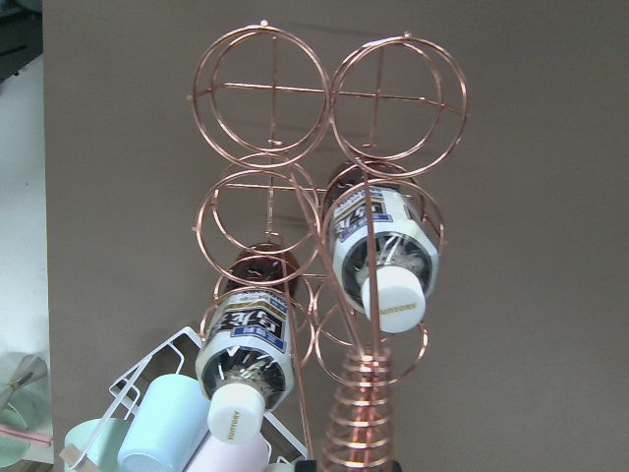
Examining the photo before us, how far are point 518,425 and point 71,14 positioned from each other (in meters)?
0.670

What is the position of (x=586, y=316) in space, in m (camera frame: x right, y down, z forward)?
(0.305, 0.087, 0.513)

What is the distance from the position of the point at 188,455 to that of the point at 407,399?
0.265m

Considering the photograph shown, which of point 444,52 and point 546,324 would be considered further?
point 546,324

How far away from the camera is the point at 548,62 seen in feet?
1.448

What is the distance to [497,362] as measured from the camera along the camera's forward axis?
0.534 metres

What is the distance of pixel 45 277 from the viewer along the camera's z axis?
61.7cm

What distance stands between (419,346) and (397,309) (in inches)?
11.99

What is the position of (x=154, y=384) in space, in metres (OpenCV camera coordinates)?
(-0.157, 0.144, 0.449)

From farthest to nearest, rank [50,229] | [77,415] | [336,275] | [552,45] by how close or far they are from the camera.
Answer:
[77,415], [50,229], [552,45], [336,275]

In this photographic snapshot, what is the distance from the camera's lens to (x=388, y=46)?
44.4 centimetres

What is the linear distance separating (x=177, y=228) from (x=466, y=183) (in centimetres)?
31.3

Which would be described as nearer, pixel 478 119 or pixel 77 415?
pixel 478 119

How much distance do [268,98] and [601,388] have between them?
1.660 feet

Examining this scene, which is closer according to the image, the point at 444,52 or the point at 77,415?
the point at 444,52

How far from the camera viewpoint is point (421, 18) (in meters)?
0.436

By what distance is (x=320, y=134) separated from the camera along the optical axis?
1.529 feet

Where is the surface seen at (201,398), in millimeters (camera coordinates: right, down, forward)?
(-109, 154, 440)

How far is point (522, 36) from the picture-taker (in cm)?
43.6

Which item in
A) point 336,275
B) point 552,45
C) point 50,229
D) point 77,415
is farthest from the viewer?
point 77,415

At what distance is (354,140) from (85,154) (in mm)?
284

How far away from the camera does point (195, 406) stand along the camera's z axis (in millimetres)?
431

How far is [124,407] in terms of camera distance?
21.92 inches
